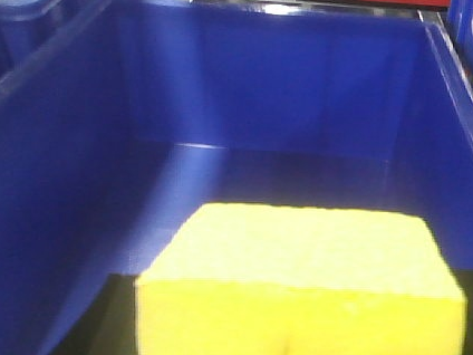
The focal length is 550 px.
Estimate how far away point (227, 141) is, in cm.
65.3
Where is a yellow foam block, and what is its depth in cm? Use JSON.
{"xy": [307, 325], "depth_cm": 7.6}
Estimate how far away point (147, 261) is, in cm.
49.1
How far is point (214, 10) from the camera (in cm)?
58.1
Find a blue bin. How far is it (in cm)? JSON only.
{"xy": [158, 109], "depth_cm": 63.6}
